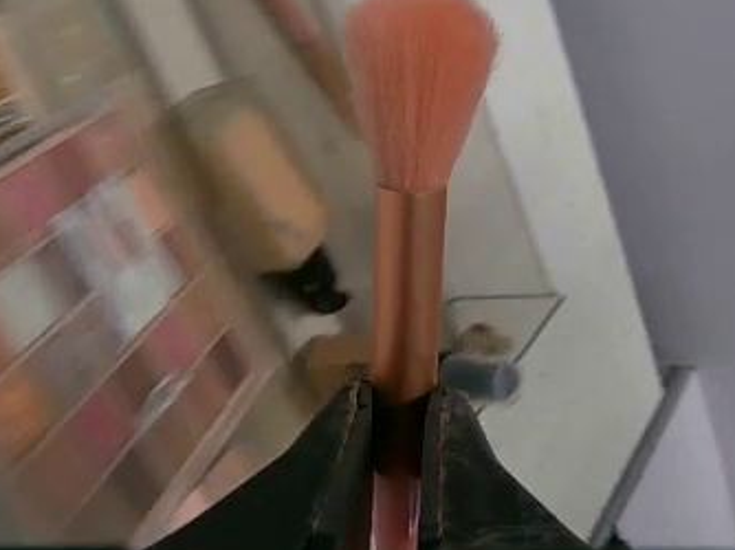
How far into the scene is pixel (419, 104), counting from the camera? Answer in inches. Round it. 5 in
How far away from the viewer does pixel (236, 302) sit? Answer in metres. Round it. 0.30 m
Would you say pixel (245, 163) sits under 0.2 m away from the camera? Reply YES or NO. NO
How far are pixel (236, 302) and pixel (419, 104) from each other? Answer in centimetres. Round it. 19 cm
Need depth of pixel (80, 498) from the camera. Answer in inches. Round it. 9 in
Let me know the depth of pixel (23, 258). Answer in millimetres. 219 mm
